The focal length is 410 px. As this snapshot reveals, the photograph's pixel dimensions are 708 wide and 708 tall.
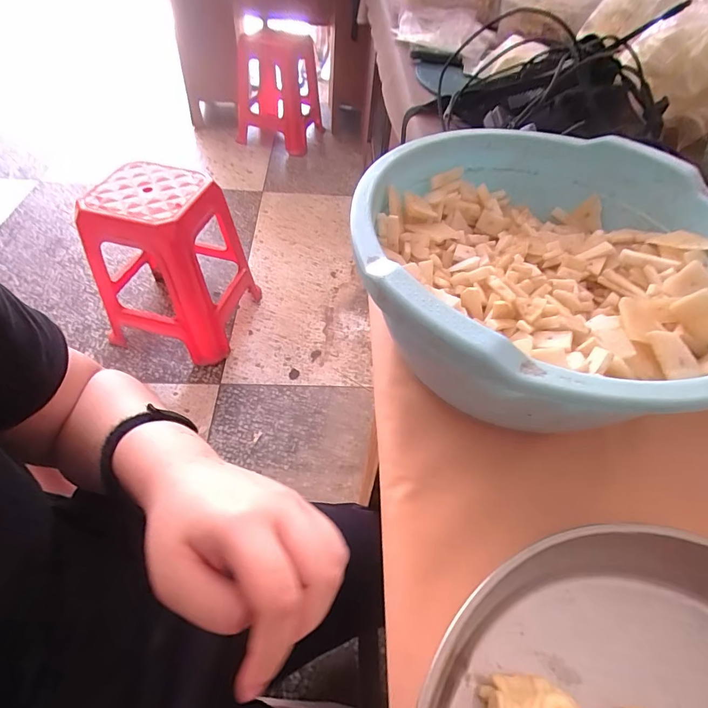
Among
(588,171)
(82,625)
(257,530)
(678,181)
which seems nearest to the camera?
(257,530)

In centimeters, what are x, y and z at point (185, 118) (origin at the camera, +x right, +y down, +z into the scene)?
(-84.5, -117.8, 206.9)

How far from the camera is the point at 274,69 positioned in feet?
6.158

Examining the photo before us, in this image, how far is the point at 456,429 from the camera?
411 millimetres

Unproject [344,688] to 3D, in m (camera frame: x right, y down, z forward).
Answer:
(-0.019, 0.656, 0.809)

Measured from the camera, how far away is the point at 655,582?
0.325m

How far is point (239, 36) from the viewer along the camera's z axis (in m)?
1.825

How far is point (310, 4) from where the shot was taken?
214.7 cm

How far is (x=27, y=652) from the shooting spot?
12.13 inches

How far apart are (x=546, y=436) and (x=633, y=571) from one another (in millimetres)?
120

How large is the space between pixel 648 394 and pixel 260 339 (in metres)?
1.190

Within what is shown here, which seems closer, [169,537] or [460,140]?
[169,537]

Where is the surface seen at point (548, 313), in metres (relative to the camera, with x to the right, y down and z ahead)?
(0.173, -0.036, 0.368)

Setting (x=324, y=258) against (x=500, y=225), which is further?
(x=324, y=258)

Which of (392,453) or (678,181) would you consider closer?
(392,453)

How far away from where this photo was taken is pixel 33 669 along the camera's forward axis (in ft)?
1.008

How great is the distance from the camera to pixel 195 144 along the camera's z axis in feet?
6.747

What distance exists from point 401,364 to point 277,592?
29.2 centimetres

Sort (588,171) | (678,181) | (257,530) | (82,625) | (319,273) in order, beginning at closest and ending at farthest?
(257,530)
(82,625)
(678,181)
(588,171)
(319,273)

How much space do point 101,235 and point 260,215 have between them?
2.580 ft

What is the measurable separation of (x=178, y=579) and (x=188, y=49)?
7.874 feet

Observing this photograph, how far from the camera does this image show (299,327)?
1372 millimetres

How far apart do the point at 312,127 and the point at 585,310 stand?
2.042 meters
